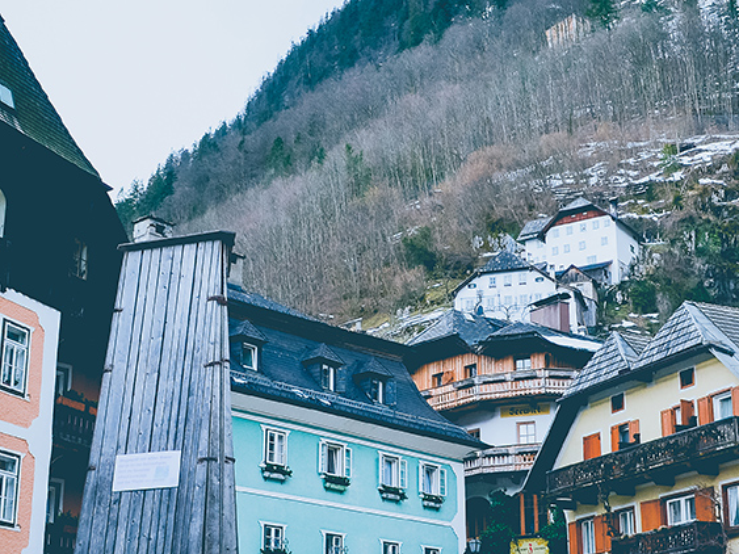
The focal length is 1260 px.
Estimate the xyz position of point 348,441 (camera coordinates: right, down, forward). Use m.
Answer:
(-0.59, 4.69, 35.71)

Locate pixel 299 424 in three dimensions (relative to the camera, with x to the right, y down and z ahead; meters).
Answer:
(-1.88, 4.02, 34.22)

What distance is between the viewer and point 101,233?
1216 inches

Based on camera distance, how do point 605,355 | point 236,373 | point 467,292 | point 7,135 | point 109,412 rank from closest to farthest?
1. point 109,412
2. point 7,135
3. point 236,373
4. point 605,355
5. point 467,292

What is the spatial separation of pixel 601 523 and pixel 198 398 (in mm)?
30770

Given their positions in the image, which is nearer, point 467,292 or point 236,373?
point 236,373

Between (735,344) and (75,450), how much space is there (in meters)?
20.7

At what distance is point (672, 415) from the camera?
4032cm

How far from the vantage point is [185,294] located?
52.0 feet

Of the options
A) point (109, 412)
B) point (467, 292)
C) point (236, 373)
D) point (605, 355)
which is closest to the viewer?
point (109, 412)

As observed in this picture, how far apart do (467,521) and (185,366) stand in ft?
131

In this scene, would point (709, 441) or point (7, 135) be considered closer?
point (7, 135)

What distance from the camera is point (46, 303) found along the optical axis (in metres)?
28.5

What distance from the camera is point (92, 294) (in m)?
30.3

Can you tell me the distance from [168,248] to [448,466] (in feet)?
79.9

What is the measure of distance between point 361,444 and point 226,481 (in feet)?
72.1

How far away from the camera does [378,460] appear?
36578mm

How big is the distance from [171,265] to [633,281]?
64.4m

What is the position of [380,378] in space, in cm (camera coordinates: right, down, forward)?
(32, 303, 3733)

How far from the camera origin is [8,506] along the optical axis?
26.2m

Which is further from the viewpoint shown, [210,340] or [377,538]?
[377,538]

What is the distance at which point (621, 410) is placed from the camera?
43183mm

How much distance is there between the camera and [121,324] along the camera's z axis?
1591cm
